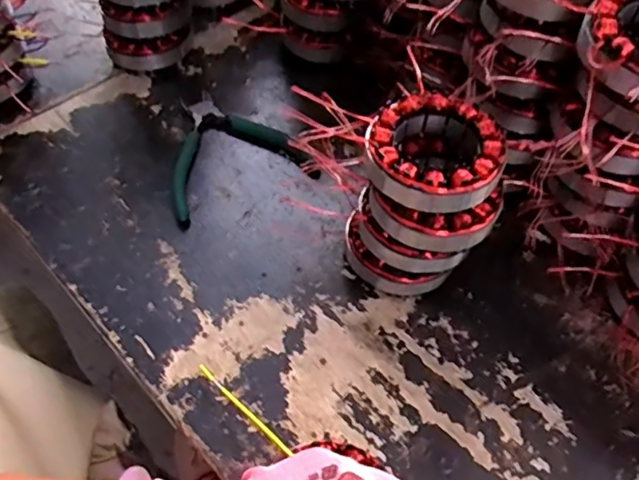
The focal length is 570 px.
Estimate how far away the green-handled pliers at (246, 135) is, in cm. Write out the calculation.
Edges: (176, 223), (303, 151)
Actual span across the line of sight ≈ 13.1 cm
Span in the image = √((303 - 176)² + (223 - 151)²) = 146 px
Distance from the camera = focal length · actual span / span in the image = 570 · 13.1 / 146 = 51.1 cm
